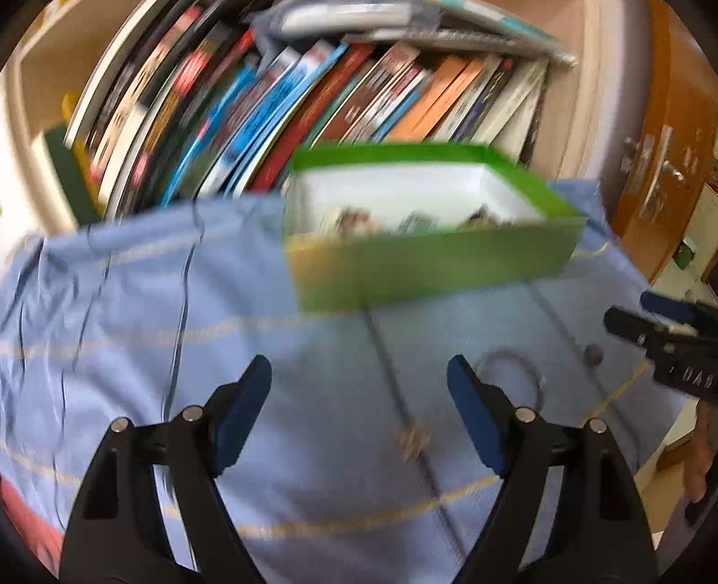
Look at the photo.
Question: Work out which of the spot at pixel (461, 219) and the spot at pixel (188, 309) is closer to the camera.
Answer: The spot at pixel (188, 309)

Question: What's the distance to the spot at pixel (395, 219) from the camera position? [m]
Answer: 0.318 m

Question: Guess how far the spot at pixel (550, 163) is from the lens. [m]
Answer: 0.340 m

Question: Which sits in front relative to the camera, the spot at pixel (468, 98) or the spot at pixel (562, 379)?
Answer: The spot at pixel (562, 379)

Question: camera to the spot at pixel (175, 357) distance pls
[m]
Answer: 0.192 m

